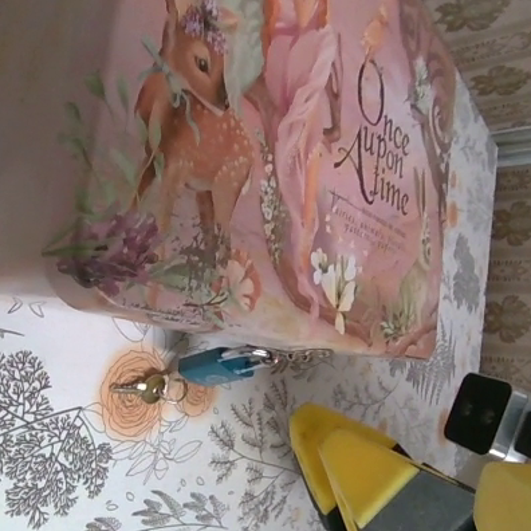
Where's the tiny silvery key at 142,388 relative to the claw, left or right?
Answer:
Left, as far as I can tell.
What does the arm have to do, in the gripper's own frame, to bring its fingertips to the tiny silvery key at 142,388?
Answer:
Move 3.6 cm left, 6.9 cm down and 12.8 cm forward.
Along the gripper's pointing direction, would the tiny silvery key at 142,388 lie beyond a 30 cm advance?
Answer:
No
